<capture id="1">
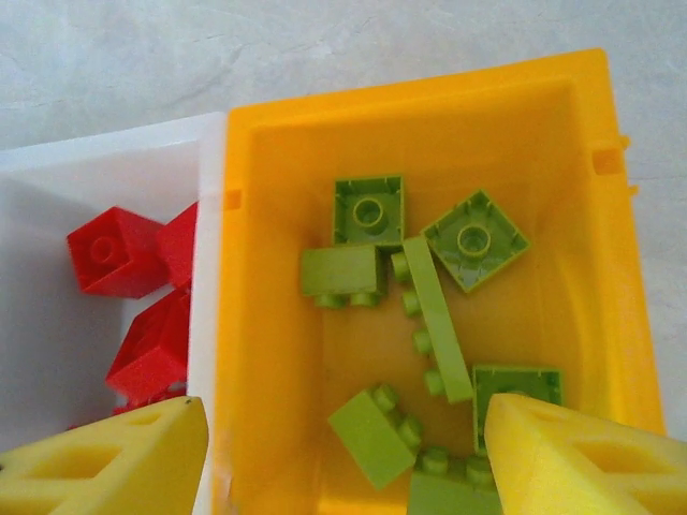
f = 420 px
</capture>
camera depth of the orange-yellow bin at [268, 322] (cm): 14.8
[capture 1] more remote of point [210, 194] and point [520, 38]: point [520, 38]
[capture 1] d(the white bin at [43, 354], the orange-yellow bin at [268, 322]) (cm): 12.1
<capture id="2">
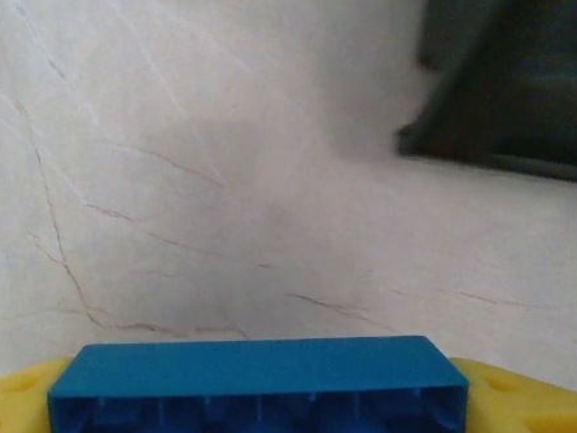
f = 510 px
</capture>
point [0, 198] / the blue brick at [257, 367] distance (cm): 7.6
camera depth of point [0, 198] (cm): 11.5
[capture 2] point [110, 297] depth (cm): 12.2
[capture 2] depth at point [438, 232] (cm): 13.5
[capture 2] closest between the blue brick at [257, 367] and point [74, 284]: blue brick at [257, 367]
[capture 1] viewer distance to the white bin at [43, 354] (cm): 19.1
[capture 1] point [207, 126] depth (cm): 15.2
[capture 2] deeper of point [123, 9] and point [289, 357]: point [123, 9]
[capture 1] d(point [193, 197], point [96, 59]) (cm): 16.8
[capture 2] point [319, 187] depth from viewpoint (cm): 12.8
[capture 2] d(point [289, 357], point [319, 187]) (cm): 5.3
